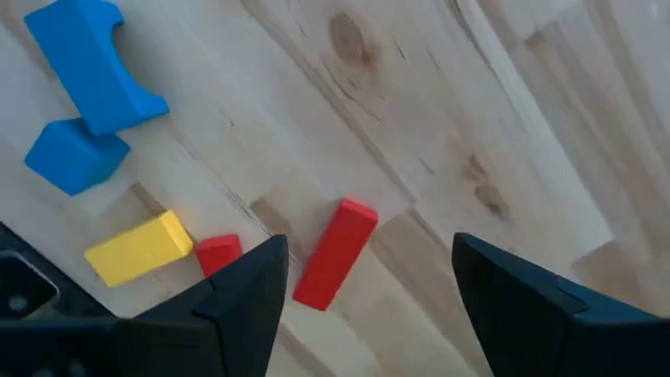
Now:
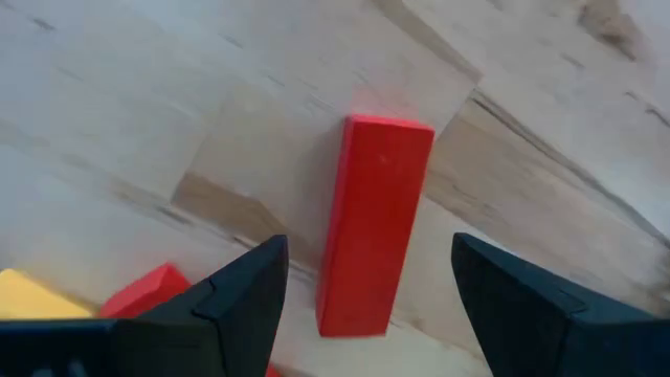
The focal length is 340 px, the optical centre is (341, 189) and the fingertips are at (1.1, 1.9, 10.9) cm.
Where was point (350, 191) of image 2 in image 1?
[330, 233]
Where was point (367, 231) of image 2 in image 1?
[332, 255]
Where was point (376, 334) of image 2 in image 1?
[319, 309]
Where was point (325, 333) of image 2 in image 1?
[295, 297]
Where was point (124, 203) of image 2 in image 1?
[227, 198]
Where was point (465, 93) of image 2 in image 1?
[405, 206]
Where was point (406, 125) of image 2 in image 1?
[364, 212]
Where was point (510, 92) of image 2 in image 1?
[430, 214]
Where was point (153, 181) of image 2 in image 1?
[245, 195]
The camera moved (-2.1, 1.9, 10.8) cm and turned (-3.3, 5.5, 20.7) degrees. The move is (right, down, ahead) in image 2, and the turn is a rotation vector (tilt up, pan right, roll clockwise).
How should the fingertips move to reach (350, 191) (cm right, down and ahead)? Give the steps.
Match in image 1: (330, 233)
Lens distortion: small
With the camera's turn undone = (330, 233) rotated by (3.3, -5.5, -20.7) degrees = (311, 221)
Parallax in x = 311 − 350 = -39 px
Pixels from centre = 311 − 341 = -30 px
Depth = (focal length × move right − pixels from centre × move ahead) ÷ parallax = (340 × (-2.1) − (-30) × 10.8) ÷ (-39) = (-714 − (-324)) ÷ (-39) = -390 ÷ (-39) = 10.0 cm
Right of the camera = (x − centre x) × depth ÷ focal length = (350 − 341) × 10.0 ÷ 340 = 0.3 cm
Down from the camera = (y − centre y) × depth ÷ focal length = (191 − 189) × 10.0 ÷ 340 = 0.1 cm
From the fingertips = (right, down, depth) − fingertips = (0.3, 0.1, 10.0) − (1.1, 1.9, 10.9) = (-0.8, -1.8, -0.9) cm
Between the fingers? no
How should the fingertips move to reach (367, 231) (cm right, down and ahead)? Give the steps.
Match in image 1: (332, 255)
Lens distortion: small
With the camera's turn undone = (332, 255) rotated by (3.3, -5.5, -20.7) degrees = (320, 240)
Parallax in x = 320 − 367 = -47 px
Pixels from centre = 320 − 341 = -21 px
Depth = (focal length × move right − pixels from centre × move ahead) ÷ parallax = (340 × (-2.1) − (-21) × 10.8) ÷ (-47) = (-714 − (-226.8)) ÷ (-47) = -487.2 ÷ (-47) = 10.4 cm
Right of the camera = (x − centre x) × depth ÷ focal length = (367 − 341) × 10.4 ÷ 340 = 0.8 cm
Down from the camera = (y − centre y) × depth ÷ focal length = (231 − 189) × 10.4 ÷ 340 = 1.3 cm
From the fingertips = (right, down, depth) − fingertips = (0.8, 1.3, 10.4) − (1.1, 1.9, 10.9) = (-0.3, -0.6, -0.5) cm
Between the fingers? yes
